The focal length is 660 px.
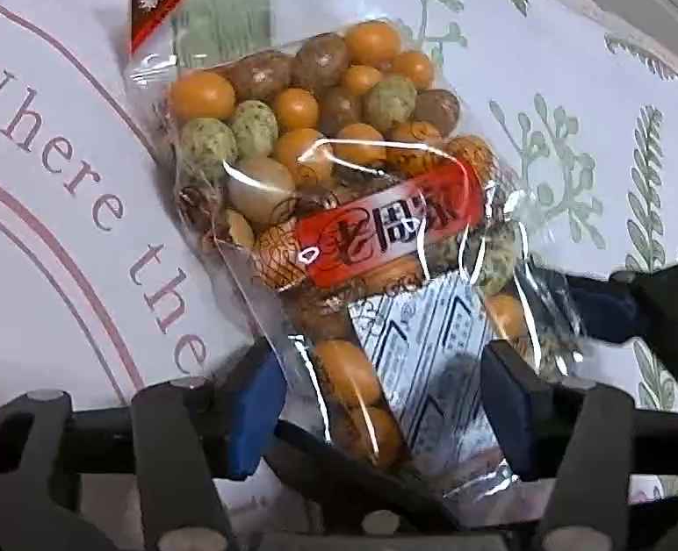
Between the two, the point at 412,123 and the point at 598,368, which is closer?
the point at 412,123

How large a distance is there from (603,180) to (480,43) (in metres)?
0.09

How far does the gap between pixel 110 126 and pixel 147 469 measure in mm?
116

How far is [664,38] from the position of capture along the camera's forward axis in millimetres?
1342

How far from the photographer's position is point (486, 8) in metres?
0.30

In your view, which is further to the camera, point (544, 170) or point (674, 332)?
point (544, 170)

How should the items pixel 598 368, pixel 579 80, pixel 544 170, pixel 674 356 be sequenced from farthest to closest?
pixel 579 80 → pixel 544 170 → pixel 598 368 → pixel 674 356

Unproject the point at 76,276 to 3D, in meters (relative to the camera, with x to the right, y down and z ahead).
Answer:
(-0.063, 0.001, 0.150)

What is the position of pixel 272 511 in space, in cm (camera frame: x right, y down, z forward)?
(-1.7, 5.8, 15.4)

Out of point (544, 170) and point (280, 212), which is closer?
point (280, 212)

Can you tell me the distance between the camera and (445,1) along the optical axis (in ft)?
0.94

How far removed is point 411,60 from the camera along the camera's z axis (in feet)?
0.60

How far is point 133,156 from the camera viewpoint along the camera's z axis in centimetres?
17.0

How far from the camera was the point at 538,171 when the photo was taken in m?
0.26

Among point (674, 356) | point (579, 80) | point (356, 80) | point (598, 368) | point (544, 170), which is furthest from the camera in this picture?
point (579, 80)

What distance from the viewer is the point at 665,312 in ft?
0.52

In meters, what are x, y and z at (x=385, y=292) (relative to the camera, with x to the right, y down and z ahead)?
(0.011, 0.004, 0.163)

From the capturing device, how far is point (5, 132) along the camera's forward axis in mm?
151

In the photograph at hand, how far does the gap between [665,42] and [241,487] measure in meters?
1.56

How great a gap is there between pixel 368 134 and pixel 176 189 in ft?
0.17

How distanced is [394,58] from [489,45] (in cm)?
12.4

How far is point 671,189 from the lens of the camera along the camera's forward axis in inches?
12.97

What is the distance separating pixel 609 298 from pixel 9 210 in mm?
162
